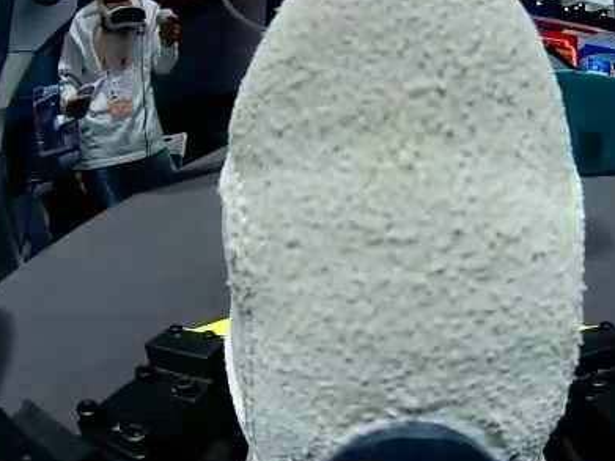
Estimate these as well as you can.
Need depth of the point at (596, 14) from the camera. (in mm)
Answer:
Maybe 3371 mm.
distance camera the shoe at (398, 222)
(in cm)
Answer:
Close to 4.6 cm.
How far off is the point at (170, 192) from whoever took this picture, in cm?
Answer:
That's 44.9 cm.
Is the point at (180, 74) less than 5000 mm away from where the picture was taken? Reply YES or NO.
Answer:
YES
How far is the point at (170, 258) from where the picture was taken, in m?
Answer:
That's 0.254 m.
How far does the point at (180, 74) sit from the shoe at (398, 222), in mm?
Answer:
About 3014 mm apart.
